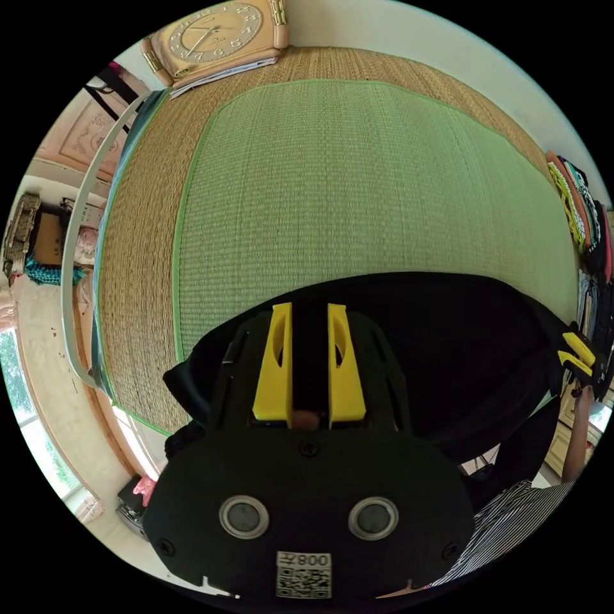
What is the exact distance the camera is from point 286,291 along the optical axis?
0.245 metres

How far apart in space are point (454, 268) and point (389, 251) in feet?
0.388

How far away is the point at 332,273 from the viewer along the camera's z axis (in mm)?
240

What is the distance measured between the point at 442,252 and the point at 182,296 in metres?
0.430

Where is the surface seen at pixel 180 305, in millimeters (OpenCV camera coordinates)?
(-226, -12, 260)

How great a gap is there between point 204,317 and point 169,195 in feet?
0.892

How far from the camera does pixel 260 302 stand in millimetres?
249

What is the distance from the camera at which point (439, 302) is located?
0.744 ft

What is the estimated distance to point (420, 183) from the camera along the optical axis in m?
0.215

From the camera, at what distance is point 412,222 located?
0.224m

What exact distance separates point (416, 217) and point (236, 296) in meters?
0.298

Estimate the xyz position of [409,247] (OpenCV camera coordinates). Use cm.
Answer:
(14.4, -9.5, 22.9)

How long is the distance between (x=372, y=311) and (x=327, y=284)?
7.0 centimetres

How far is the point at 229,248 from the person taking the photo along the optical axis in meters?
0.247

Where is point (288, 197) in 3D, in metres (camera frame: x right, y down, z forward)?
(-0.035, -0.171, 0.234)

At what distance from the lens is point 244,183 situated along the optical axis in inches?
9.28

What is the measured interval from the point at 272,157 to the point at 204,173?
13.5cm

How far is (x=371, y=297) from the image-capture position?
235 millimetres
